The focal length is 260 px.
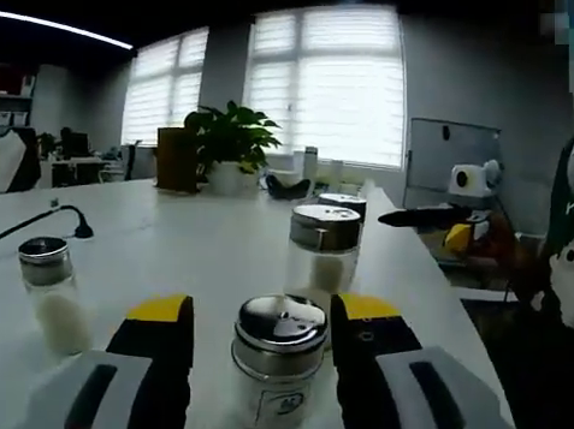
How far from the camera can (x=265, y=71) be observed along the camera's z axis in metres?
2.562

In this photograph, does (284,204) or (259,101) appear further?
(259,101)

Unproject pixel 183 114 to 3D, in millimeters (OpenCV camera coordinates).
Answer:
(-1404, -1346, 3059)

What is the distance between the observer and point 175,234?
0.458 m

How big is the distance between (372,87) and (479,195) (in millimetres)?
2334

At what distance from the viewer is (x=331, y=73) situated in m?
2.318

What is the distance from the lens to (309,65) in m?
2.376

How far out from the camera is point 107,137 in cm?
361.5

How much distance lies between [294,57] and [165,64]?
2.108 metres

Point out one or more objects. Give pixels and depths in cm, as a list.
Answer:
- seasoning bottle (278, 381): 9.7 cm
- potted plant (230, 147): 90.8 cm
- white table (172, 249): 38.9 cm

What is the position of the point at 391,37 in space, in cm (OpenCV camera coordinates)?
(114.3, -177.1, 199.5)

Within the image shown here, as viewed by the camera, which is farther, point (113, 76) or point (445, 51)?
point (113, 76)

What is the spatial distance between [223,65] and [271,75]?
2.225 feet

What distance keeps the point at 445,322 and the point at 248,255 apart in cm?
31.3

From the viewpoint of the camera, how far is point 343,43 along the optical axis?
2.195 meters

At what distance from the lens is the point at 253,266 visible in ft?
1.231

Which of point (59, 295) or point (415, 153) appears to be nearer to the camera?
point (59, 295)

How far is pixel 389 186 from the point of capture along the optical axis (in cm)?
229.9
